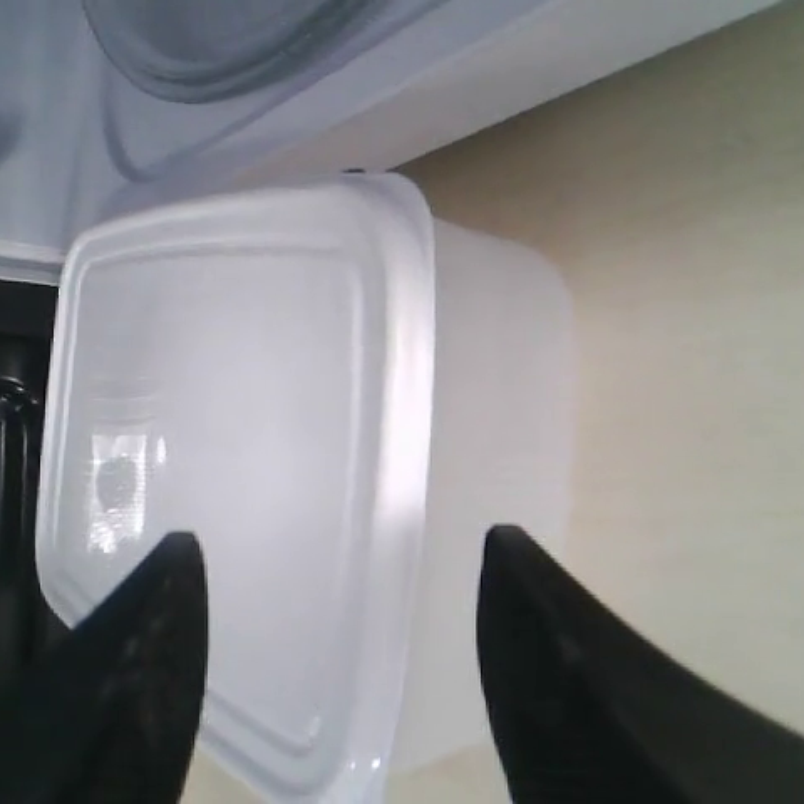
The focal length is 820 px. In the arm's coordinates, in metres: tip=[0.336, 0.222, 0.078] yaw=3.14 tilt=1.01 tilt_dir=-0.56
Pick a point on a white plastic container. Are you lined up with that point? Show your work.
White plastic container: at (228, 469)
Spot straight below the gripper: (672, 552)
Offset right in the image ≈ -0.073 m
Offset up in the image ≈ 0.015 m
Image right, in the arm's axes = (cos(yaw), sin(yaw)) = (cos(3.14), sin(3.14)) = (-1.000, 0.002)
Image up, in the arm's axes = (-sin(yaw), cos(yaw)) = (-0.002, -1.000)
Move = offset right × image right + offset up × image up = -0.073 × (-1.000, 0.002) + 0.015 × (-0.002, -1.000) = (0.073, -0.015) m
Goal = tip + move = (0.336, 0.222) + (0.073, -0.015) = (0.409, 0.207) m
Distance to move = √(0.073² + (-0.015)²) = 0.075 m
Lined up (within 0.02 m)? 0.075 ≥ 0.02, so no
